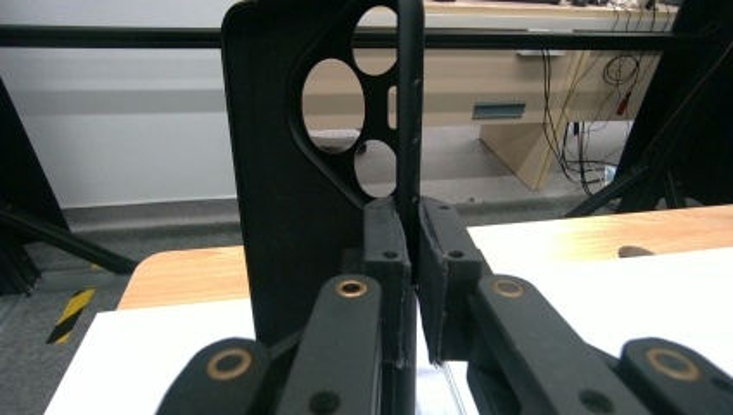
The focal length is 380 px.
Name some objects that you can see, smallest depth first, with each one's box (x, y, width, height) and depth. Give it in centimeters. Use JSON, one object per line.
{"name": "white paper sheet", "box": [47, 249, 686, 166], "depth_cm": 27.4}
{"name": "wooden desk", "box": [119, 206, 614, 104], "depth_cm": 37.5}
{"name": "black metal frame", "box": [0, 24, 711, 26], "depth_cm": 95.4}
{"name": "black metal frame", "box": [0, 78, 137, 216], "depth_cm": 104.1}
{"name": "black metal frame", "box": [565, 0, 168, 216], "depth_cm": 116.0}
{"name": "wooden desk", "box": [303, 0, 375, 190], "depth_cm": 135.7}
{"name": "black cable", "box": [541, 50, 33, 132], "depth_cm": 136.0}
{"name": "black cable", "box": [584, 3, 56, 139], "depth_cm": 144.2}

